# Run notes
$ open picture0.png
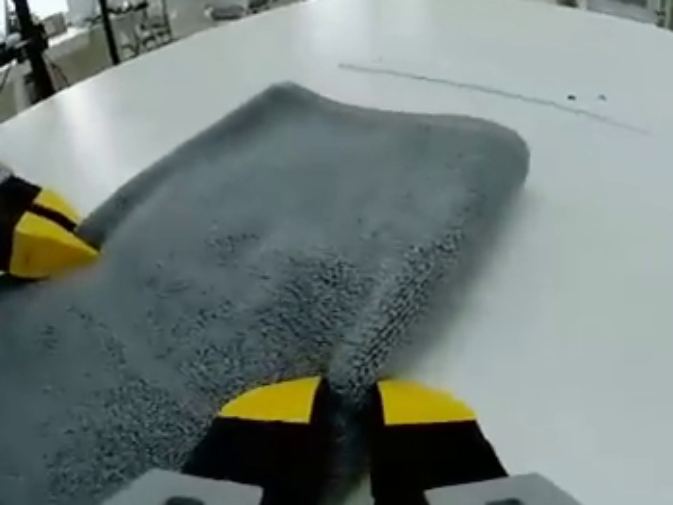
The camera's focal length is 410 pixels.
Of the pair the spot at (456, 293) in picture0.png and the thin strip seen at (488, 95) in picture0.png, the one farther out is the thin strip seen at (488, 95) in picture0.png.
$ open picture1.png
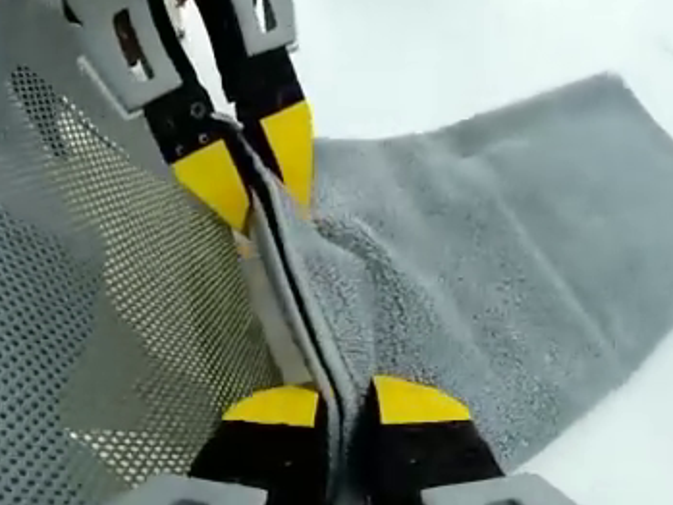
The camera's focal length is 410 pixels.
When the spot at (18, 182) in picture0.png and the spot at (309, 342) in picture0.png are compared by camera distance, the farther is the spot at (18, 182) in picture0.png.
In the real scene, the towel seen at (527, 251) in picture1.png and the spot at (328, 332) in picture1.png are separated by 0.130 metres, point to point.
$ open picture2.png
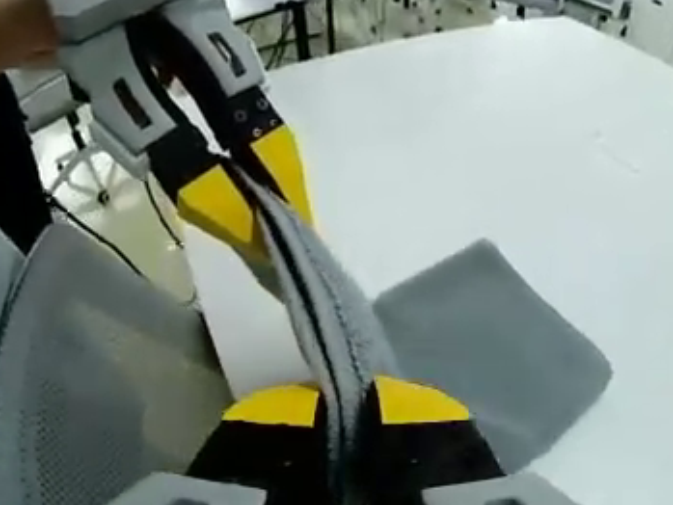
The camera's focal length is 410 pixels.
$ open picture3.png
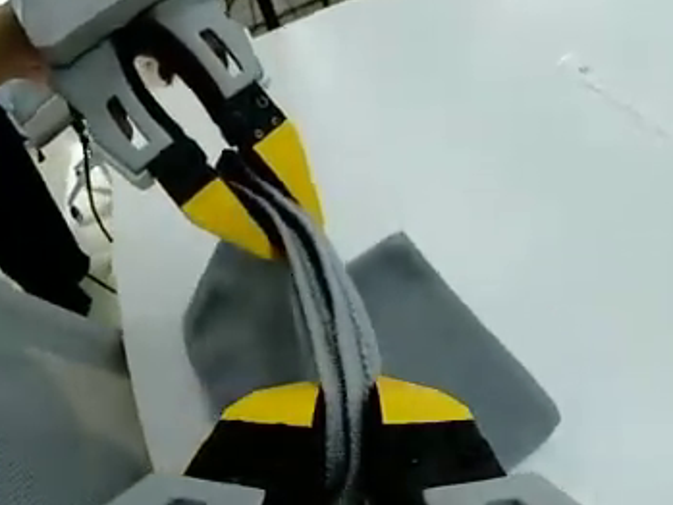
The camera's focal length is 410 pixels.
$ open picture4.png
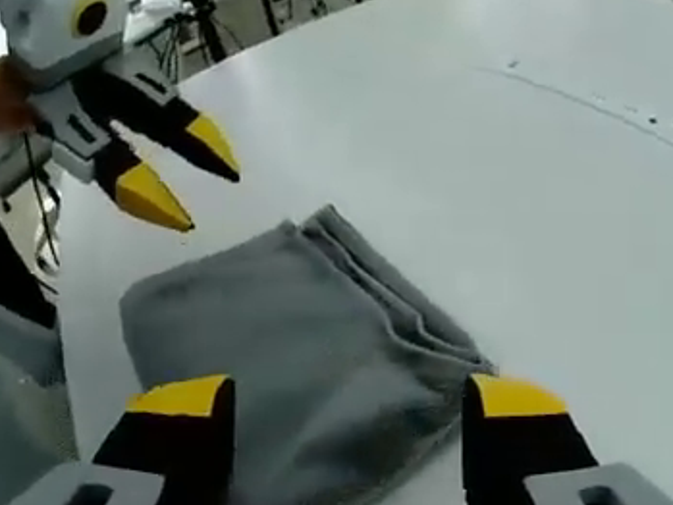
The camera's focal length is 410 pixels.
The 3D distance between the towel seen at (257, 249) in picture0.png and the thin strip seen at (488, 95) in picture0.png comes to 0.244 metres.
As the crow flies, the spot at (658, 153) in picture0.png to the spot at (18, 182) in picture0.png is 0.413 metres.
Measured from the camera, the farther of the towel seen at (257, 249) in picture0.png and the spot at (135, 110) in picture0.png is the spot at (135, 110) in picture0.png.
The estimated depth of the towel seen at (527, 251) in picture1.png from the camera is 0.200 metres.
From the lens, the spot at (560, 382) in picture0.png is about 0.122 metres away.
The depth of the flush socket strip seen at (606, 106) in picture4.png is 0.353 metres.
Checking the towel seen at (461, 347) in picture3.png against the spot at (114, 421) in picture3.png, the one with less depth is the towel seen at (461, 347) in picture3.png.
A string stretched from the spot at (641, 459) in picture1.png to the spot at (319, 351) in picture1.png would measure 0.187 metres.
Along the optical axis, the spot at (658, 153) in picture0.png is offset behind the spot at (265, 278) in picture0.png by 0.062 metres.
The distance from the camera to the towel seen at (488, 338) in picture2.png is 0.318 metres.
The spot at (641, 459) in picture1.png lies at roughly 0.151 metres from the camera.
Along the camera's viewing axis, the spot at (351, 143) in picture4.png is 0.410 metres out.
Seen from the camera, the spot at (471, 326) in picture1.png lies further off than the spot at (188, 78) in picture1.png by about 0.055 metres.
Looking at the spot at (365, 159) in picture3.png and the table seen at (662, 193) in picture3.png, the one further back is the spot at (365, 159) in picture3.png.
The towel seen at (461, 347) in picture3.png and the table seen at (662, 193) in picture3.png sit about 0.246 metres from each other.
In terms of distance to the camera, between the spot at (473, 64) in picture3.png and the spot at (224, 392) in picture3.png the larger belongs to the spot at (473, 64) in picture3.png.
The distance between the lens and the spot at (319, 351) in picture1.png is 0.118 metres.
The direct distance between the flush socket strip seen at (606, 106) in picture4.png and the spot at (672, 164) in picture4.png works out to 0.111 metres.
